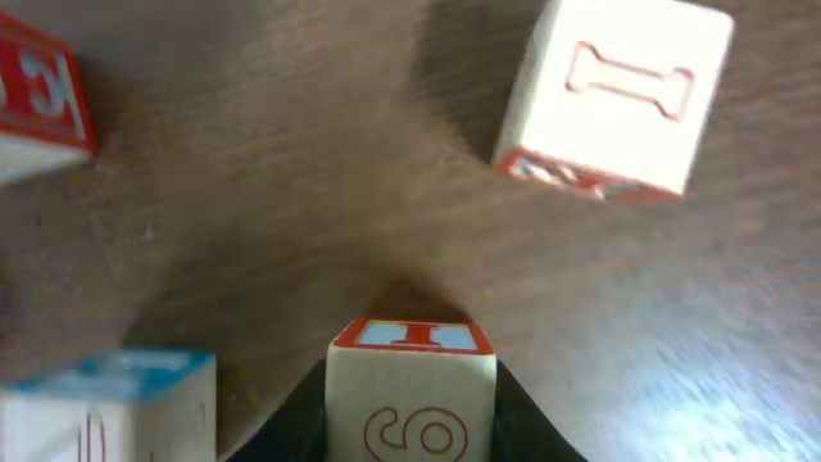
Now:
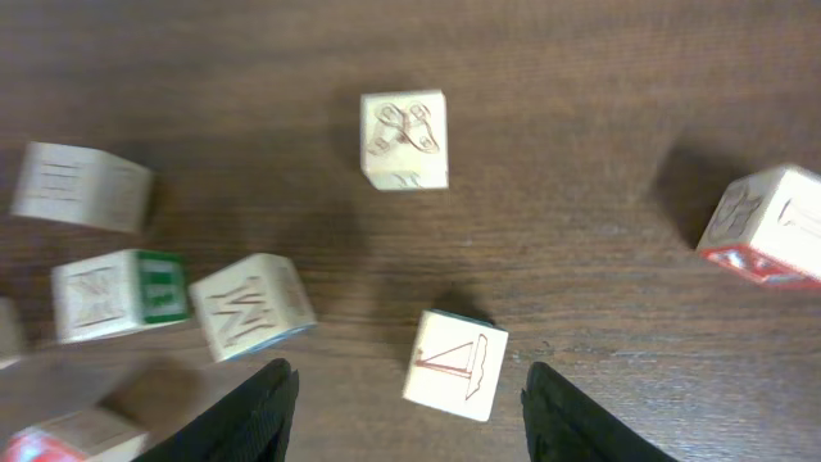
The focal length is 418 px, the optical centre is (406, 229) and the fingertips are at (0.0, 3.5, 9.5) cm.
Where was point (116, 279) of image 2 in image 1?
out of view
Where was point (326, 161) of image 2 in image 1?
out of view
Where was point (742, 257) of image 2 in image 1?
[541, 166]
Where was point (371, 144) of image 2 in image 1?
out of view
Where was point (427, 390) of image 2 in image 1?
out of view
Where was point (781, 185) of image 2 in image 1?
[559, 22]
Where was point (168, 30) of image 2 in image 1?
out of view
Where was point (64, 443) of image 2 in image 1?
out of view
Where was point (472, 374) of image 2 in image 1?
out of view
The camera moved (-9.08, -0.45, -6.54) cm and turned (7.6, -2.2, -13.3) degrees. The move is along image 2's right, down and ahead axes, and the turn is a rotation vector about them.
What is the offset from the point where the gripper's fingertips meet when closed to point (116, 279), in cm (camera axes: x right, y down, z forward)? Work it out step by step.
Match in image 1: out of view, so can't triangulate
Depth ≈ 15.6 cm
Right of the camera ≈ -11.0 cm
Down from the camera ≈ 1.9 cm
Offset = (right, down, depth) - fingertips = (-11.0, 1.9, 15.6) - (0.0, 3.5, 9.5) = (-11.0, -1.6, 6.1) cm
Between the fingers? no
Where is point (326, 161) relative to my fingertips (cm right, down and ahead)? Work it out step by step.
Match in image 1: out of view, so can't triangulate
Depth ≈ 18.9 cm
Right of the camera = (x - centre x) · depth / focal length = (326 - 406) · 18.9 / 418 = -3.6 cm
Down from the camera = (y - centre y) · depth / focal length = (161 - 229) · 18.9 / 418 = -3.1 cm
Offset = (right, down, depth) - fingertips = (-3.6, -3.1, 18.9) - (0.0, 3.5, 9.5) = (-3.6, -6.6, 9.4) cm
Between the fingers? no
